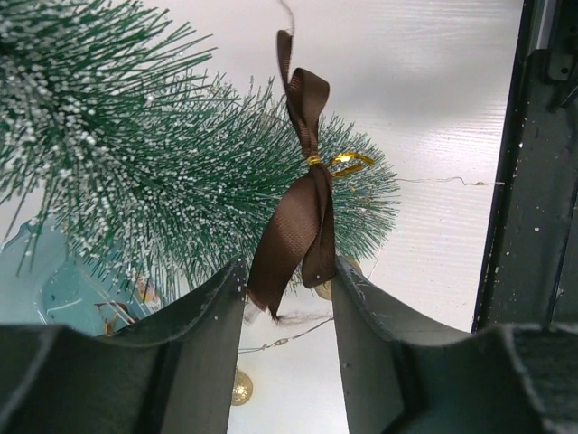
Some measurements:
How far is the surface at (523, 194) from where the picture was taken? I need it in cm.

Approximately 36.9 cm.

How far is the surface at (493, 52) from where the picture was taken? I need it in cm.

Approximately 37.1 cm.

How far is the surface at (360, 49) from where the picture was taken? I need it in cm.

Approximately 40.0 cm.

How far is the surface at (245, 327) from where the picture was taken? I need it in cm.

Approximately 45.0 cm.

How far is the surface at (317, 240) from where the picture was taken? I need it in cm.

Approximately 13.9 cm.

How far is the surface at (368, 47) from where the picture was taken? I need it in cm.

Approximately 39.8 cm.

